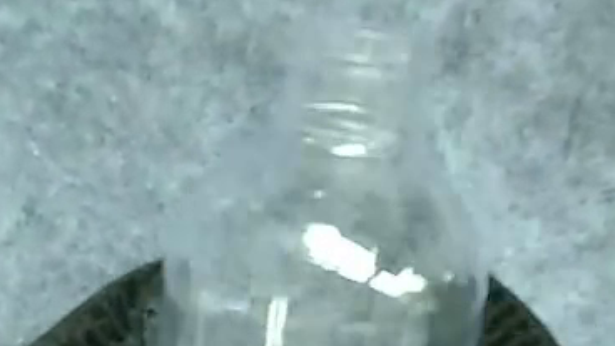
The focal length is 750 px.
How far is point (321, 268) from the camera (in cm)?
11.8
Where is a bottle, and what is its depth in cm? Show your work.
Location: (316, 336)
Opposite edges: (166, 275), (481, 302)
Apparent size = √((481 − 166)² + (302 − 275)²) = 316 px
Actual size ≈ 4.9 cm
Distance from the camera = focal length × actual size ÷ apparent size = 750 × 4.9 ÷ 316 = 11.6 cm
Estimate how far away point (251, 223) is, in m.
0.12
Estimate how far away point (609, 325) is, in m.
0.12
